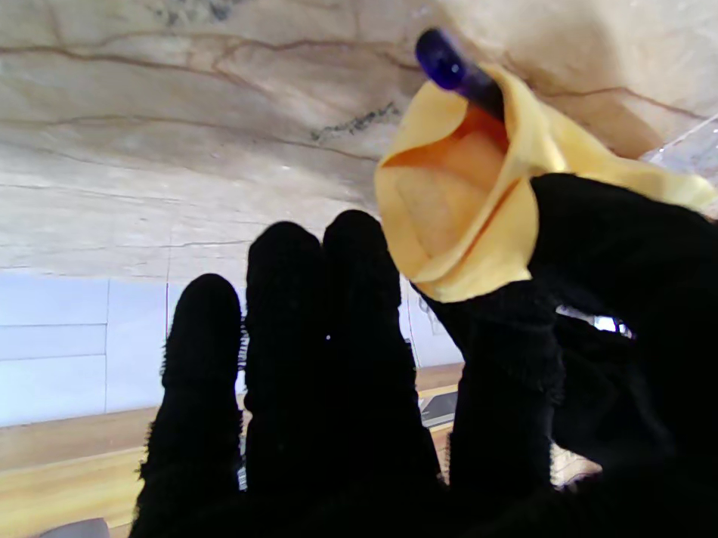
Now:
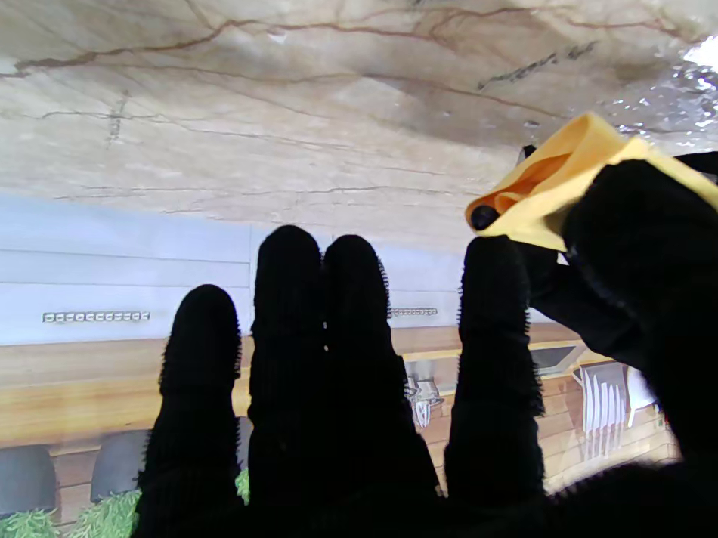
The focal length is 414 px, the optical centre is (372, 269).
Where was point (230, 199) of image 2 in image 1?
[59, 254]
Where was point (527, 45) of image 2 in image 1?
[353, 90]
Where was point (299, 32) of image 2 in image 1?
[13, 57]
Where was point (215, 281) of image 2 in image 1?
[59, 349]
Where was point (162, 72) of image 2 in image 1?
out of view
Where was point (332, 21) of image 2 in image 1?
[55, 44]
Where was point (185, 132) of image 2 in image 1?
out of view
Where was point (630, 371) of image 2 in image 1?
hidden
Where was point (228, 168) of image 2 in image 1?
[31, 223]
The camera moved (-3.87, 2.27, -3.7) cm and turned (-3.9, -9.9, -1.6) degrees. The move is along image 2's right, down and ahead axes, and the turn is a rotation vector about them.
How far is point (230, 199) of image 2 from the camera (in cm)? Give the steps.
Same point in image 1: (59, 254)
Lens distortion: small
With the camera's turn undone = (59, 254) rotated by (3.9, 9.9, 1.6) degrees = (159, 222)
Disparity in x = 159 - 230 = -71 px
Pixels from centre = 159 - 372 = -213 px
Depth = (focal length * move right - pixels from centre * move ahead) / disparity = (414 * (-3.87) - (-213) * (-3.7)) / (-71) = (-1602.18 - 788.1) / (-71) = -2390.28 / (-71) = 33.7 cm
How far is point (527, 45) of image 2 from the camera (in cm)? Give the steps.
Same point in image 1: (353, 90)
Lens distortion: small
With the camera's turn undone = (353, 90) rotated by (3.9, 9.9, 1.6) degrees = (431, 54)
Disparity in x = 431 - 527 = -96 px
Pixels from centre = 431 - 372 = 59 px
Depth = (focal length * move right - pixels from centre * move ahead) / disparity = (414 * (-3.87) - 59 * (-3.7)) / (-96) = (-1602.18 - (-218.3)) / (-96) = -1383.88 / (-96) = 14.4 cm
